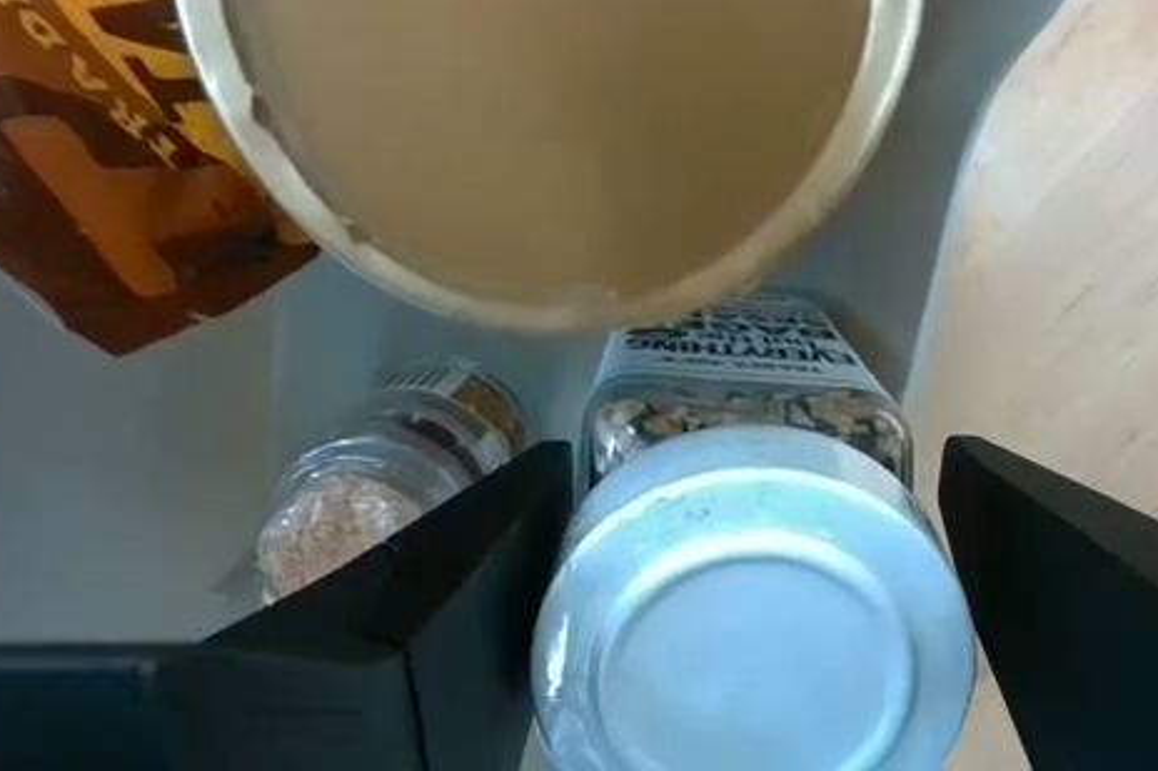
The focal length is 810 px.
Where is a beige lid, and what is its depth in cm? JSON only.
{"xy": [547, 58], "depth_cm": 6.4}
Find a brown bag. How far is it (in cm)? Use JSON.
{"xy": [33, 123], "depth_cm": 7.0}
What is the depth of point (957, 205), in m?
0.18
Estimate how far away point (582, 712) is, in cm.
7.6
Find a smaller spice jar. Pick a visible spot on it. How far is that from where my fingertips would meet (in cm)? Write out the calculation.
Where the fingertips would meet: at (763, 470), depth ≈ 11.0 cm
Smaller spice jar: at (383, 472), depth ≈ 14.0 cm
Forward = object depth - fingertip depth = 14.0 - 11.0 = 3.0 cm
Right of the fingertips ≈ -6.3 cm
Down from the fingertips ≈ 0.6 cm
Distance = sqrt(forward^2 + right^2 + down^2) = sqrt(3.0^2 + (-6.3)^2 + 0.6^2) = 7.0 cm
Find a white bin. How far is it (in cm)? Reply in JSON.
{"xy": [927, 93], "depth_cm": 17.3}
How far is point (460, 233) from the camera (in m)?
0.07
